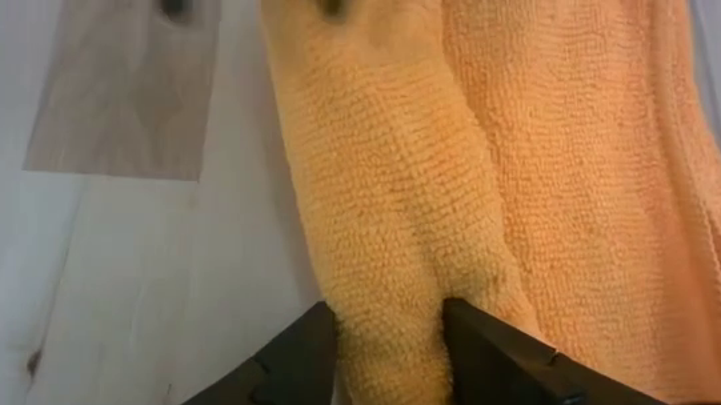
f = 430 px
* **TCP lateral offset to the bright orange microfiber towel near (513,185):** Right by 0.031 meters.
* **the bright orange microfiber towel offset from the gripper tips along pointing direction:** 0.012 meters.
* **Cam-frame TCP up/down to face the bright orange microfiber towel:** Up.
